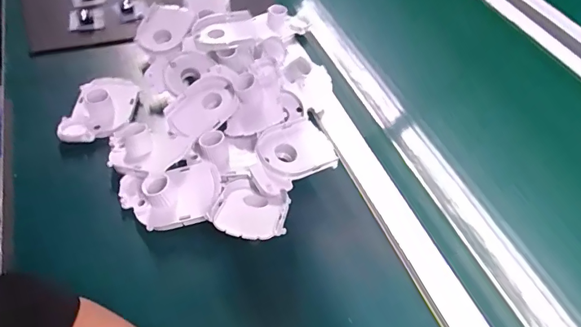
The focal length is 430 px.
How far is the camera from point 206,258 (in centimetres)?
40.3

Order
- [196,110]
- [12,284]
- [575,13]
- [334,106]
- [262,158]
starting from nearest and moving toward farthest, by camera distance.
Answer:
[12,284]
[262,158]
[196,110]
[334,106]
[575,13]

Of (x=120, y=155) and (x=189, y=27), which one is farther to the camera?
(x=189, y=27)

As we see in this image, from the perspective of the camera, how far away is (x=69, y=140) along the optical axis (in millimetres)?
469

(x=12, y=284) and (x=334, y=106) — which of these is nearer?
(x=12, y=284)

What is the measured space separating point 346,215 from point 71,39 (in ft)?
1.441

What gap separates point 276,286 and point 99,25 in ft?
1.440

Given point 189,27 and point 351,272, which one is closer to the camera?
point 351,272

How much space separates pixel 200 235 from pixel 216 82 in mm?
184

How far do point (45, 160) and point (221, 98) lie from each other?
20.0cm

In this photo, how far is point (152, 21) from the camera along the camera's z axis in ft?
1.887

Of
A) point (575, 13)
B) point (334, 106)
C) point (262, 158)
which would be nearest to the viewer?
point (262, 158)

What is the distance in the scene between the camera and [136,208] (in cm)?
42.2

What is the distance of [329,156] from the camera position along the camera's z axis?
1.490 ft

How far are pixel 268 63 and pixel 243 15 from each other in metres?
0.118

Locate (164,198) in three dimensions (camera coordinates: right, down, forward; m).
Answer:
(-0.123, 0.034, 0.420)

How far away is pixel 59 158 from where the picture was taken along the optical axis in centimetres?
46.7

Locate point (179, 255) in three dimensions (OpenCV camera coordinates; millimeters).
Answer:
(-105, 87, 408)

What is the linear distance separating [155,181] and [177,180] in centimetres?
2.8

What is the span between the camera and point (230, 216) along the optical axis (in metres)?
0.384

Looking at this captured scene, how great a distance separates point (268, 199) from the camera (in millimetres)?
417

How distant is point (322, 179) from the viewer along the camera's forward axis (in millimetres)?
443

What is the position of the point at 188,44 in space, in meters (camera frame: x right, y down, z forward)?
(-0.127, -0.147, 0.535)
